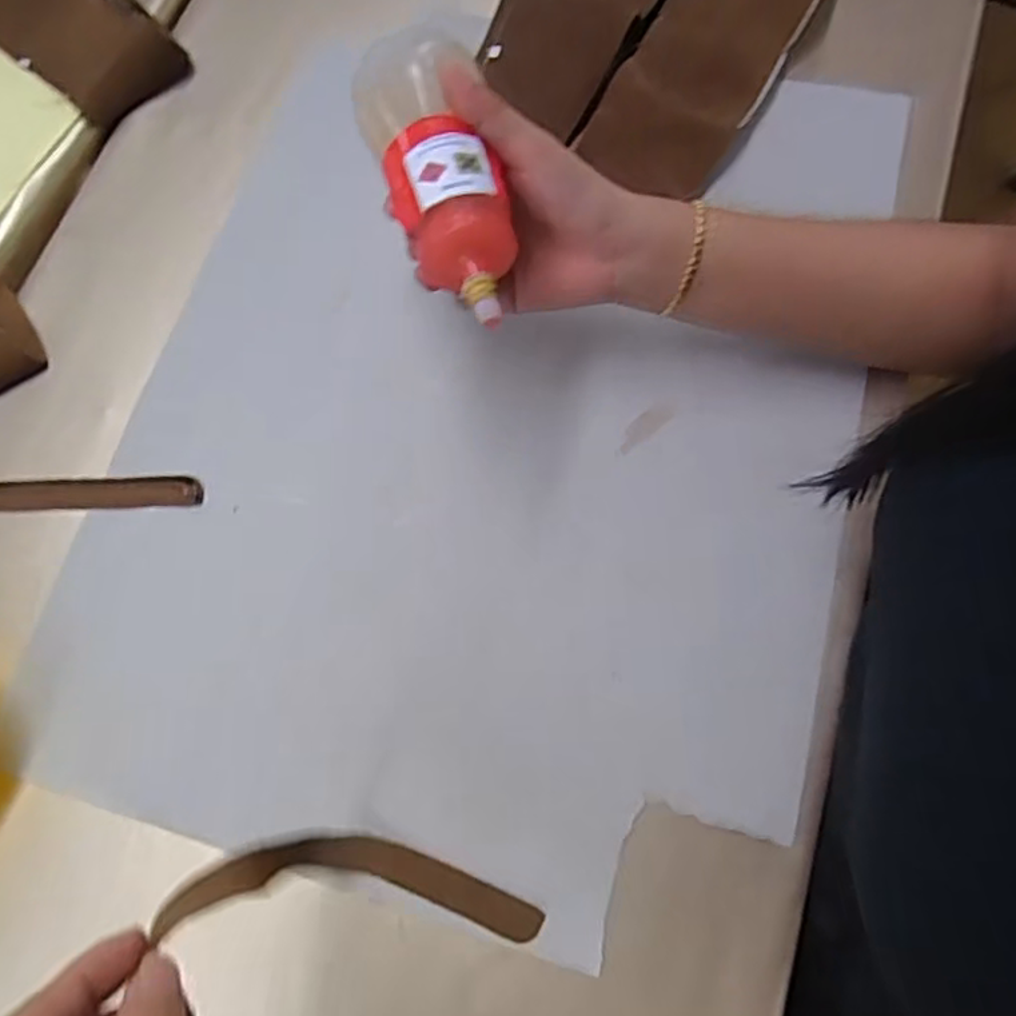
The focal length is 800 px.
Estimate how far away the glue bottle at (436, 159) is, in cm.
37.0
